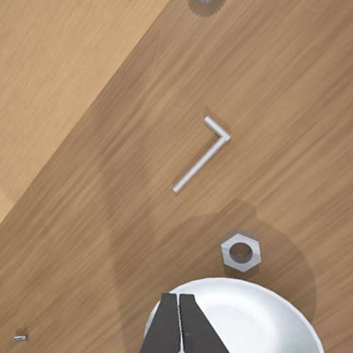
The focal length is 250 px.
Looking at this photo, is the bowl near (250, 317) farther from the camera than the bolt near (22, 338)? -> No.
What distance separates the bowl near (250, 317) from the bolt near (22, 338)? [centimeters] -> 28.3cm.
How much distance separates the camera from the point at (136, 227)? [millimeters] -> 266mm.
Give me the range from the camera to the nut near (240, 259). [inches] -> 9.6in.
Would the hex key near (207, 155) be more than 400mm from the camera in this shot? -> No.
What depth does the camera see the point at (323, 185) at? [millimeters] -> 231mm.
